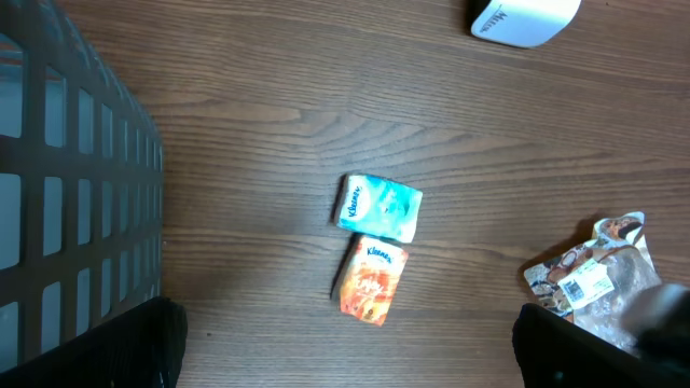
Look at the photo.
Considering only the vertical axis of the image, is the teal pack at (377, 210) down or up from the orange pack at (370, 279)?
Up

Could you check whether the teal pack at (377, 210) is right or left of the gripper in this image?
Right

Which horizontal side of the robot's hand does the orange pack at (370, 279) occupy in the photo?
Right

